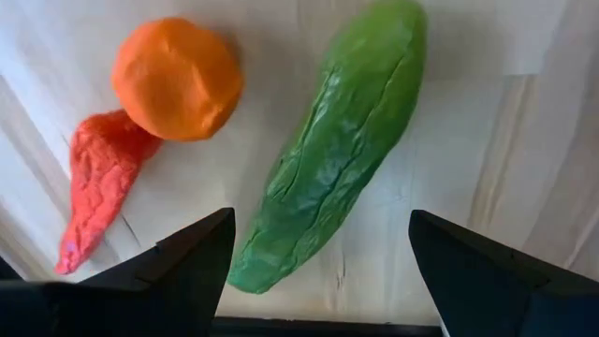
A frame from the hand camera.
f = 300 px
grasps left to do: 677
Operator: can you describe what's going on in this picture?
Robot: a gripper with two dark fingers is over a pale surface with streaky marks. a long green object that looks like a pepper or cucumber lies in the middle, with a round orange one and a thin red one off to the left.
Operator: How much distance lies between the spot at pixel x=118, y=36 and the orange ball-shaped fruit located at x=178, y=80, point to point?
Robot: About 0.045 m.
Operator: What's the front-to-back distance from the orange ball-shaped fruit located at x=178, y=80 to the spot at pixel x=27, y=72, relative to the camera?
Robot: 0.034 m more distance.
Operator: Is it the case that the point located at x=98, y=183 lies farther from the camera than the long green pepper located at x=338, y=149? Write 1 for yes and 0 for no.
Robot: 1
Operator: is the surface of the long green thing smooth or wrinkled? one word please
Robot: wrinkled
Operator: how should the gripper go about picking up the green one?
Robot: close the fingers gently across its narrow width near the middle so it stays balanced and doesn't get squashed.
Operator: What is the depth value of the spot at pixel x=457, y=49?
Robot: 0.105 m from the camera.
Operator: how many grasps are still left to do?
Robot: there are 677 grasps left to do.
